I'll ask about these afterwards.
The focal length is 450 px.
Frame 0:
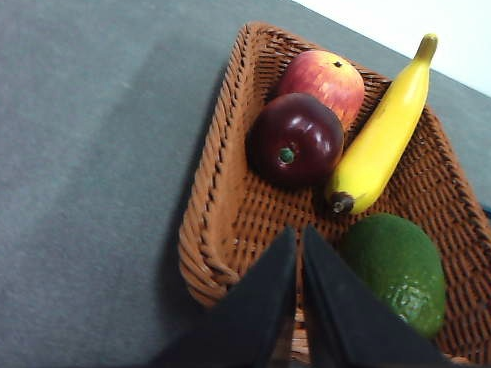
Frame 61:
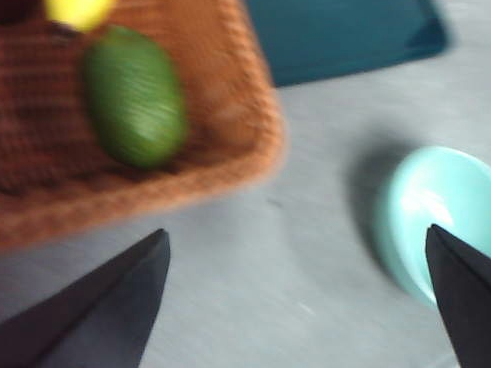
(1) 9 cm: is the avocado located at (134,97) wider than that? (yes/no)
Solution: No.
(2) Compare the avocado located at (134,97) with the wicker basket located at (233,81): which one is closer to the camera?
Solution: avocado
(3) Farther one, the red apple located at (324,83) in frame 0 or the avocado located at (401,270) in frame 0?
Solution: red apple
